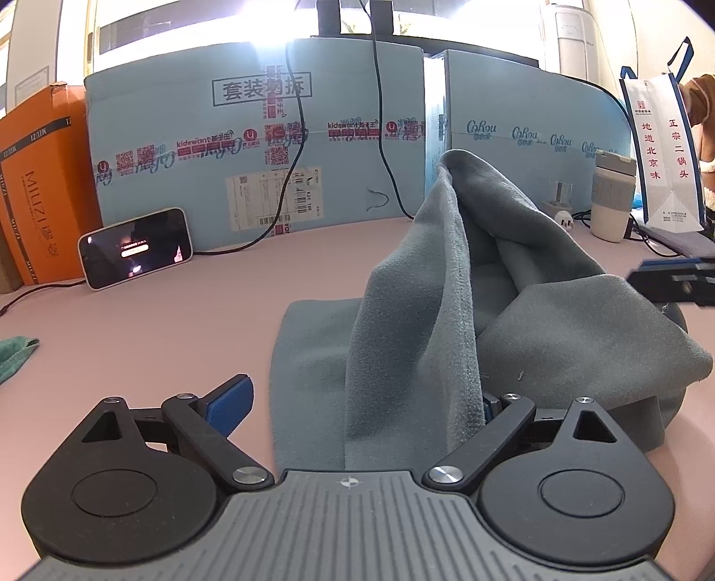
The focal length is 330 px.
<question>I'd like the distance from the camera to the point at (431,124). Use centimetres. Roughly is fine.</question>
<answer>49</answer>
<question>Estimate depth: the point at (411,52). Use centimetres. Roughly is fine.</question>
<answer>38</answer>
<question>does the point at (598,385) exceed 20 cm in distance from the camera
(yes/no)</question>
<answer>no</answer>
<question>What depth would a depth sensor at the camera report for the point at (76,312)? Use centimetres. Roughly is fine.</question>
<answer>29</answer>
